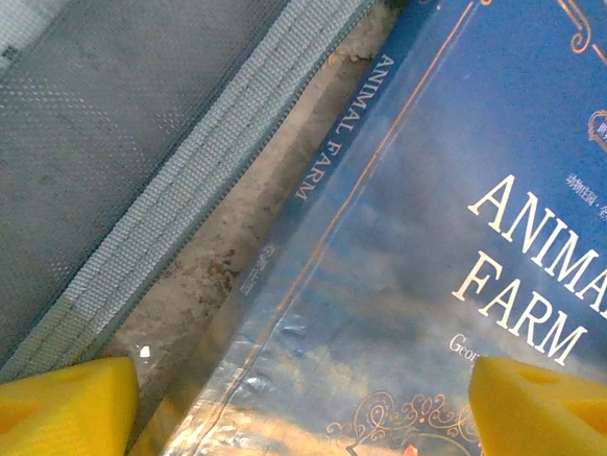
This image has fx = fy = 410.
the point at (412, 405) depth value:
0.107 m
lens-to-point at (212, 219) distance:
0.090 m
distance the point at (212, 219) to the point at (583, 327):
0.114 m
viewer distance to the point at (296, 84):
0.088 m
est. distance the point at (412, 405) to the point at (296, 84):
0.085 m
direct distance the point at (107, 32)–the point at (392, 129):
0.058 m
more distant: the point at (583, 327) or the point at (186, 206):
the point at (583, 327)
